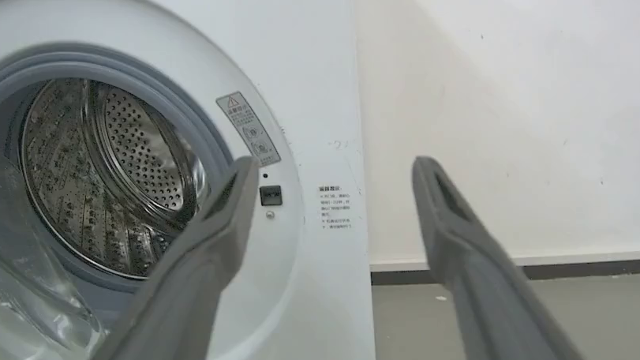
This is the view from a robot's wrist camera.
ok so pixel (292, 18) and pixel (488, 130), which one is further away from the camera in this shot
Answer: pixel (488, 130)
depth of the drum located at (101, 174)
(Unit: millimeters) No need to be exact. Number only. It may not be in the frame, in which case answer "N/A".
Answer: 747
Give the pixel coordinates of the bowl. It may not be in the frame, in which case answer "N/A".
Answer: N/A
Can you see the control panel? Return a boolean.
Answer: false
